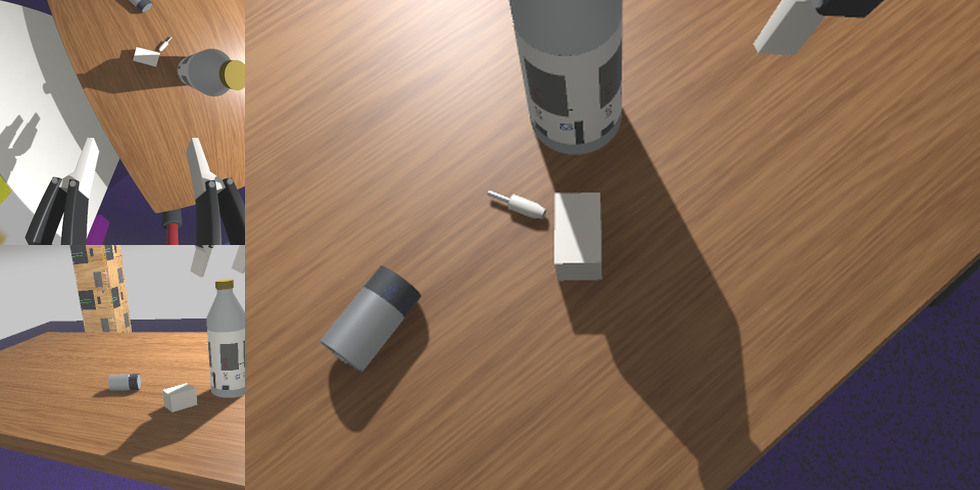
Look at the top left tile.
Tell me the distance from the viewpoint to the bottle at (x=211, y=73). I need it in cm. Answer in JSON.
Answer:
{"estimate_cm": 12.7}
camera to the spot at pixel (x=5, y=163) distance pls
I need it in cm. Answer in JSON.
Answer:
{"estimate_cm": 34.8}
Determine whether the spot at pixel (x=94, y=191) or the block at (x=146, y=56) is closer to the camera. Answer in JSON.
Answer:
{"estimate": "block at (x=146, y=56)"}
how far away is the spot at pixel (x=87, y=72) from the camera in this shot
I need it in cm. Answer in JSON.
Answer:
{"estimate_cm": 33.7}
Which is the far one, the spot at pixel (x=56, y=30) or the spot at pixel (x=178, y=15)? Answer in JSON.
Answer:
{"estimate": "spot at pixel (x=56, y=30)"}
Guess how far the plug at (x=164, y=44) is from the lens. I need it in cm. Answer in JSON.
Answer:
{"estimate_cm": 26.3}
